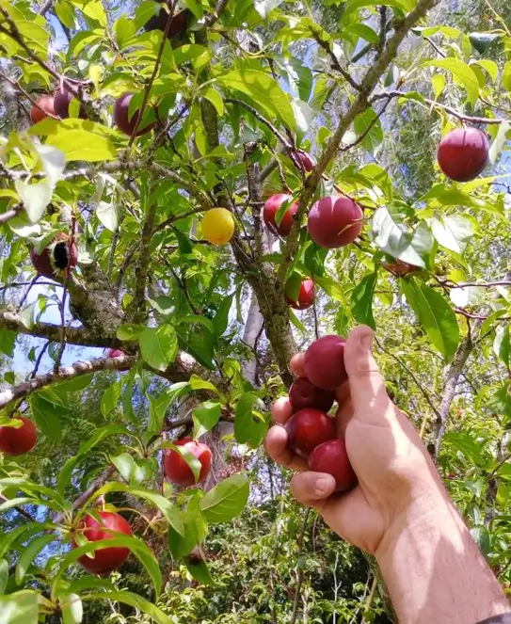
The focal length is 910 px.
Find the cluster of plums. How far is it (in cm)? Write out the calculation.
Location: (316, 408)
Opposite edges: (318, 339), (339, 491)
Size in pixels = √((339 - 318)² + (491 - 339)²) = 153 px
True size ≈ 10.3 cm
Distance = focal length × true size / size in pixels = 910 × 10.3 / 153 = 61.3 cm
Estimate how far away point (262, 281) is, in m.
0.681
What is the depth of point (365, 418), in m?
0.591
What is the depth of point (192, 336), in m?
0.719
